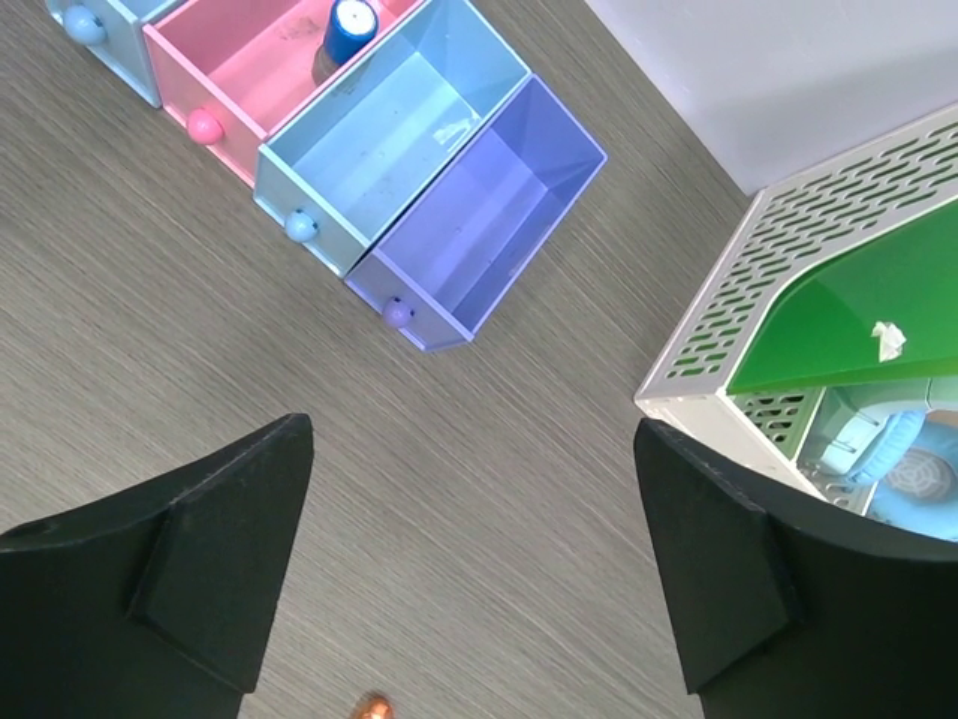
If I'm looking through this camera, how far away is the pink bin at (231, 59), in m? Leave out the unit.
0.363
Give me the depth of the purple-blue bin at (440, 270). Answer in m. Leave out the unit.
0.405
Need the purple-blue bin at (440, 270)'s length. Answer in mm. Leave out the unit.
180
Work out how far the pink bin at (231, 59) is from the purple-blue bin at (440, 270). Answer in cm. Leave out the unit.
18.5
